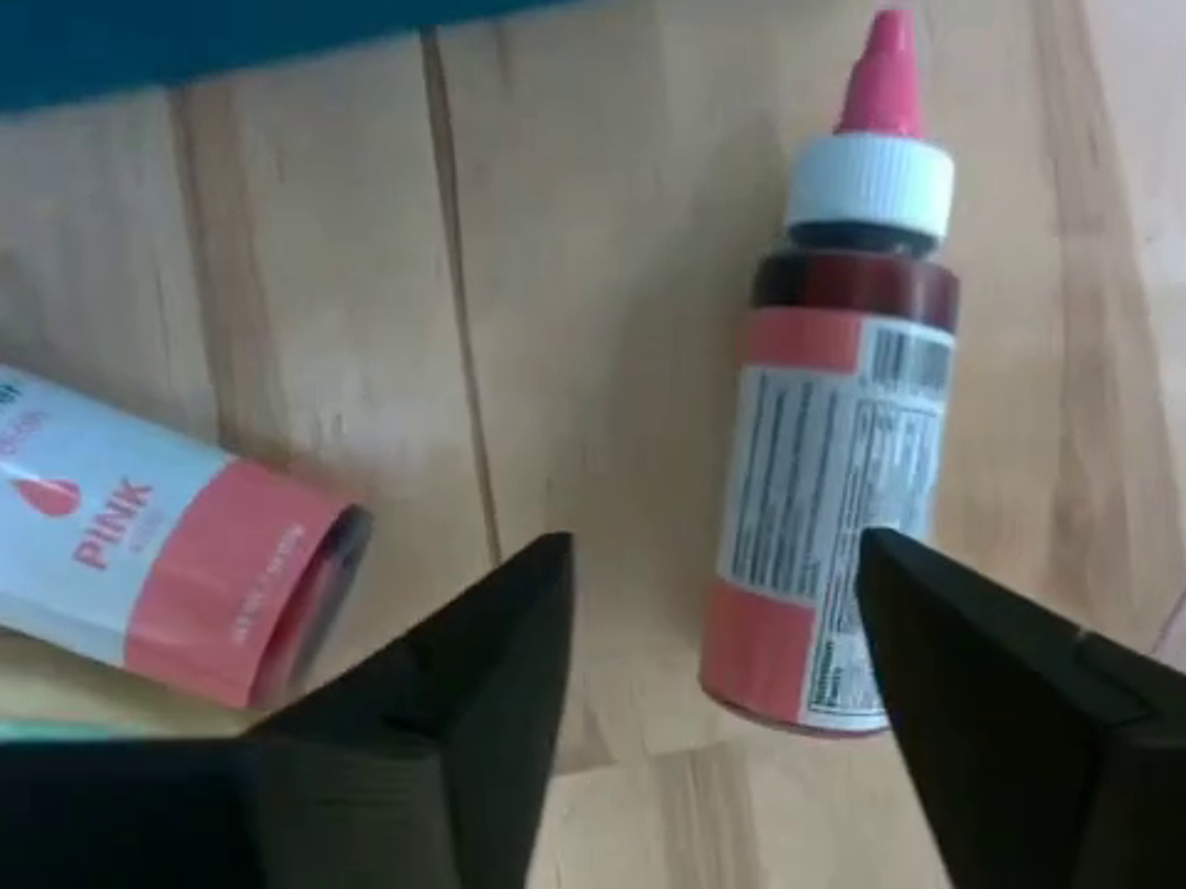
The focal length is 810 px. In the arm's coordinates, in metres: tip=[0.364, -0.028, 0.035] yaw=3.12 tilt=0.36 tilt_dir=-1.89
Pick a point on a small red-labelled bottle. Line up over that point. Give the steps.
Small red-labelled bottle: at (824, 455)
Going straight down, the gripper lands at: (706, 550)
Offset right in the picture ≈ 0.016 m
Offset up in the picture ≈ 0.016 m
Picture right, in the arm's axes = (cos(yaw), sin(yaw)) = (cos(3.12), sin(3.12)) = (-1.000, 0.022)
Picture up, in the arm's axes = (-sin(yaw), cos(yaw)) = (-0.022, -1.000)
Move = offset right · picture right + offset up · picture up = 0.016 · (-1.000, 0.022) + 0.016 · (-0.022, -1.000) = (-0.016, -0.016) m
Goal = tip + move = (0.364, -0.028) + (-0.016, -0.016) = (0.348, -0.044) m
Length of the move = √((-0.016)² + (-0.016)²) = 0.023 m
Lined up already (within 0.02 m)? 0.023 ≥ 0.02, so no
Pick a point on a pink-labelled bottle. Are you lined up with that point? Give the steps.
Pink-labelled bottle: at (95, 524)
Going straight down, the gripper lands at: (706, 550)
Offset right in the picture ≈ -0.085 m
Offset up in the picture ≈ 0.007 m
Picture right, in the arm's axes = (cos(yaw), sin(yaw)) = (cos(3.12), sin(3.12)) = (-1.000, 0.022)
Picture up, in the arm's axes = (-sin(yaw), cos(yaw)) = (-0.022, -1.000)
Move = offset right · picture right + offset up · picture up = -0.085 · (-1.000, 0.022) + 0.007 · (-0.022, -1.000) = (0.085, -0.009) m
Goal = tip + move = (0.364, -0.028) + (0.085, -0.009) = (0.449, -0.037) m
Length of the move = √(0.085² + (-0.009)²) = 0.085 m
Lined up (within 0.02 m)? 0.085 ≥ 0.02, so no
